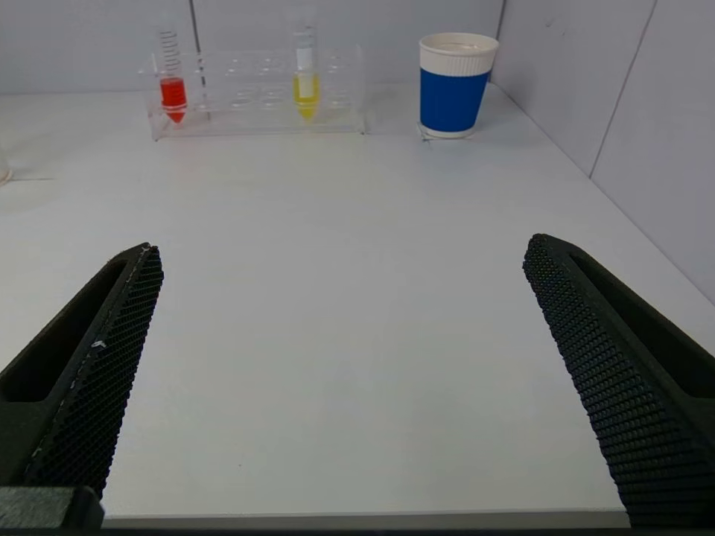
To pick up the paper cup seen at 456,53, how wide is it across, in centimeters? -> Around 6.4 centimeters
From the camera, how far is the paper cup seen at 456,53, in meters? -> Around 0.456 meters
